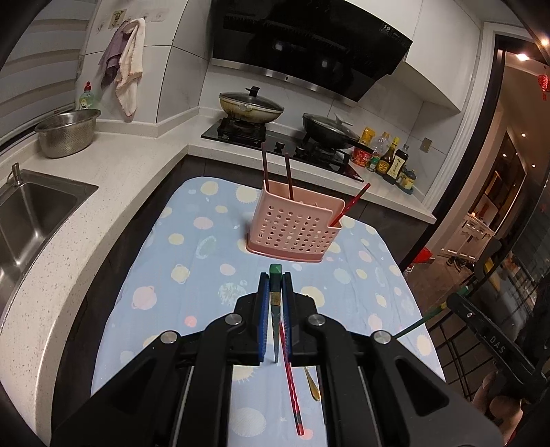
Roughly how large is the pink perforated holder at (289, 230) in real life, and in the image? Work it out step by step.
Real size ≈ 15.9 cm
Opposite edges: (286, 260), (305, 189)
Apparent size = sqrt((305 - 286)^2 + (260 - 189)^2) = 73 px
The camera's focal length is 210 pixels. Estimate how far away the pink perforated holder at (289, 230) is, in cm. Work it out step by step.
Distance = focal length * real size / apparent size = 210 * 15.9 / 73 = 45.7 cm
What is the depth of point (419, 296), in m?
1.632
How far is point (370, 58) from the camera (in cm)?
69.6
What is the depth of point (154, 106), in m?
0.583
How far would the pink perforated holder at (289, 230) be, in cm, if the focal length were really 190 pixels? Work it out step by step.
Distance = focal length * real size / apparent size = 190 * 15.9 / 73 = 41.4 cm
